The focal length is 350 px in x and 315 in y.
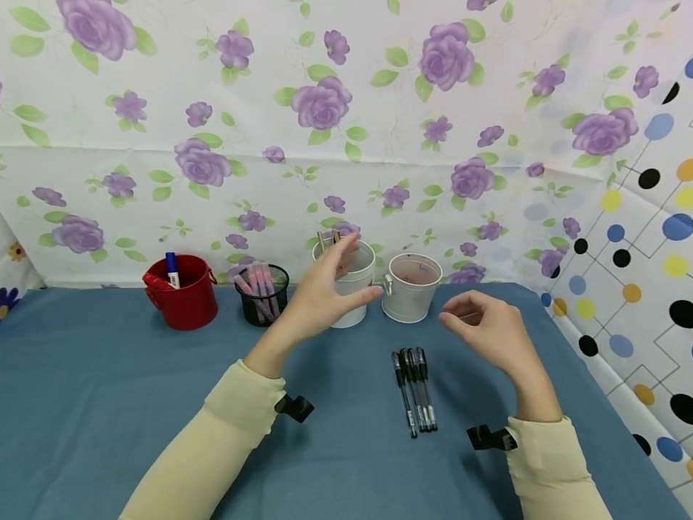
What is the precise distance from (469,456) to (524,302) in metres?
0.380

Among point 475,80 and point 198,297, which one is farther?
point 198,297

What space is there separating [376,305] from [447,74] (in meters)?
0.444

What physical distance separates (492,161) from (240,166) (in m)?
0.427

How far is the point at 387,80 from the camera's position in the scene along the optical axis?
0.514 metres

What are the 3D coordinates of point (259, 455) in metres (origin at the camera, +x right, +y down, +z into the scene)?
(-0.117, 0.291, 0.475)

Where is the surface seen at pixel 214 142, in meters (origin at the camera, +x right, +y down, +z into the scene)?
(-0.202, -0.199, 0.540)

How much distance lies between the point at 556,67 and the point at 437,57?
0.184 metres

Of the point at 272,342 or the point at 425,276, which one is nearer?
the point at 272,342

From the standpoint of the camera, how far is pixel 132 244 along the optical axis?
63.0 cm

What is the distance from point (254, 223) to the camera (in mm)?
639

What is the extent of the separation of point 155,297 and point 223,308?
126 millimetres

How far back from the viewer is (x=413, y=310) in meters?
0.644

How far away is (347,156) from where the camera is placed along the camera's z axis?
0.577m

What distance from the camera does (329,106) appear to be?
533 mm

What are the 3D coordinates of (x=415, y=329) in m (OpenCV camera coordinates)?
(0.129, 0.144, 0.658)

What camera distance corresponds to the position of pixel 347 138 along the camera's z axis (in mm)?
561

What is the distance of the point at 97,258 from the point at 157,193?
0.194 m

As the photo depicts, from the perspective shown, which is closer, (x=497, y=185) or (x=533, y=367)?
(x=533, y=367)

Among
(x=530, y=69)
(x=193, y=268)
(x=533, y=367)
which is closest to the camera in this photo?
(x=533, y=367)

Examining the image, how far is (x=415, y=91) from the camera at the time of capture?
0.527m

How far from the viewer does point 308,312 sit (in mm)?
417

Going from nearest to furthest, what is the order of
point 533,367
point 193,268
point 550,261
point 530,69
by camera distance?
point 533,367, point 530,69, point 193,268, point 550,261
